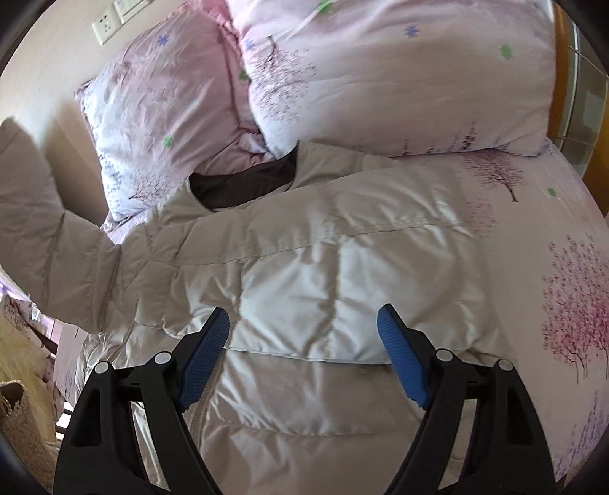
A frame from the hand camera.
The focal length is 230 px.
Looking at this photo, is the spot at (412,179) farther from the camera than the spot at (171,98)? Reply YES or NO.
NO

camera to the jacket @ (343,289) distance pls
Use centimeters. No need to be exact.
17

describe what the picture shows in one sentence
a black gripper with blue pads is held over a pale grey padded jacket spread out on a bed with pink tree-patterned bedding and matching pillows.

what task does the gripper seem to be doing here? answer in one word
folding

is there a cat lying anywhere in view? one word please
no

The spot at (469,155) — depth in centimeters? No need to be exact.
29

How far apart are the jacket @ (343,289) and the spot at (412,179) in real space, point to point in centimeters? No need to be exact.
13

